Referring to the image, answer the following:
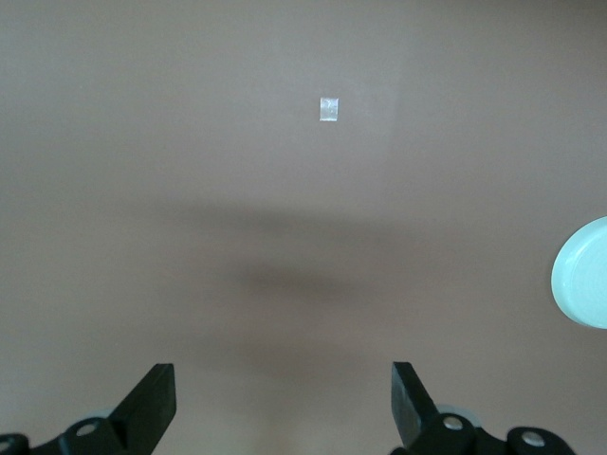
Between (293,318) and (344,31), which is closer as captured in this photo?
(344,31)

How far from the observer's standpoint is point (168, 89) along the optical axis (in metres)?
0.501

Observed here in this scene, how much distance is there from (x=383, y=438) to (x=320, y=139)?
50.5cm

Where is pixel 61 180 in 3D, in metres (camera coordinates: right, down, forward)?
(-0.358, -0.075, 0.531)

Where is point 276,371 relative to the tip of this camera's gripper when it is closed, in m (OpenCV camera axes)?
(-0.038, 0.164, 0.430)

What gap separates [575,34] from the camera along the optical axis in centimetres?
47.6

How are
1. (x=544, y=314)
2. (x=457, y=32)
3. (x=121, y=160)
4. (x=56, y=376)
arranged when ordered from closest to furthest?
(x=457, y=32) → (x=121, y=160) → (x=544, y=314) → (x=56, y=376)

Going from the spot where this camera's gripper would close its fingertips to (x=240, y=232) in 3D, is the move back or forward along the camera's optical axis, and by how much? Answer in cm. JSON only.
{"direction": "forward", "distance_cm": 37.9}

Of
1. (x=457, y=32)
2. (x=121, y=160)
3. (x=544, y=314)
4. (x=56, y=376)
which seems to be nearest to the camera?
(x=457, y=32)

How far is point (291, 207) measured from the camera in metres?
0.534

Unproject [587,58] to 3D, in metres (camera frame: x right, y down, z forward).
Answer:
(0.371, -0.229, 0.482)

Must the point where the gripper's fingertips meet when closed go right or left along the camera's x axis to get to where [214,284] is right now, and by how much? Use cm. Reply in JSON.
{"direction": "left", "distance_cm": 13.0}

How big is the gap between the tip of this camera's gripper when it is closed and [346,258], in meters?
0.393

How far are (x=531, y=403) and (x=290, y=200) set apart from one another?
20.38 inches

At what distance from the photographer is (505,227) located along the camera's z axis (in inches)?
21.07

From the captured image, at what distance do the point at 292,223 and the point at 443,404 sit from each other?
15.42 inches

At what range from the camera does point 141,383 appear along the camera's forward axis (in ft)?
0.432

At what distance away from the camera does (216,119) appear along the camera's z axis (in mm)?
508

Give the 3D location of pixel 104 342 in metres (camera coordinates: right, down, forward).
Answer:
(-0.326, 0.179, 0.589)

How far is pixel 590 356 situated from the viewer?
58.0 centimetres

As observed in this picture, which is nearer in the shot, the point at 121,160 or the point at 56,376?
the point at 121,160

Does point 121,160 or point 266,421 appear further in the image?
point 266,421

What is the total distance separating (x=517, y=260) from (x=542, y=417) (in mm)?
284

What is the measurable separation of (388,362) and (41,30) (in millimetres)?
688

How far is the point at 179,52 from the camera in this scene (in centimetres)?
49.0

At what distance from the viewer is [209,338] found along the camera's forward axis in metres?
0.584

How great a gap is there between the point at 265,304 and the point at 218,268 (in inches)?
3.56
